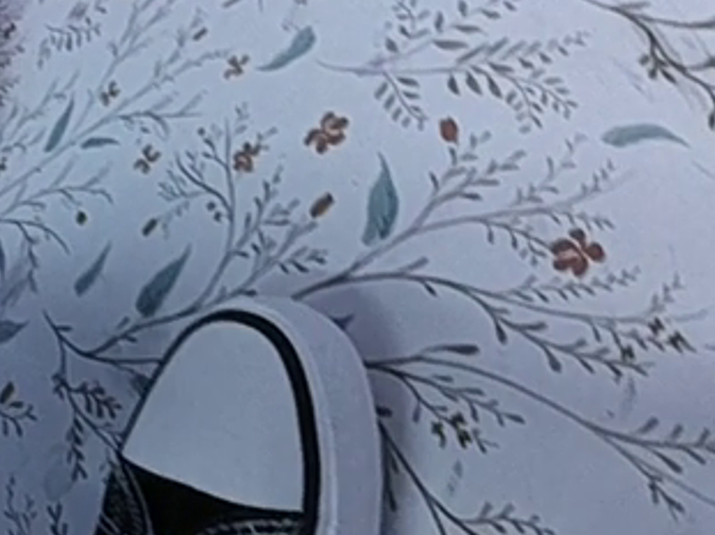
(1) what's the real distance point (162, 430) to point (407, 215)
Solution: 9.7 cm
(2) point (681, 367) further than 7 cm from cam
(yes/no)
Solution: yes
(3) For this image, determine the depth of point (407, 215).
Solution: 24.0 cm
(4) From the camera, how far is point (162, 430)?
Solution: 20.2 cm
(5) Are the camera and point (241, 441) separated by more than 38 cm? (yes/no)
Solution: no
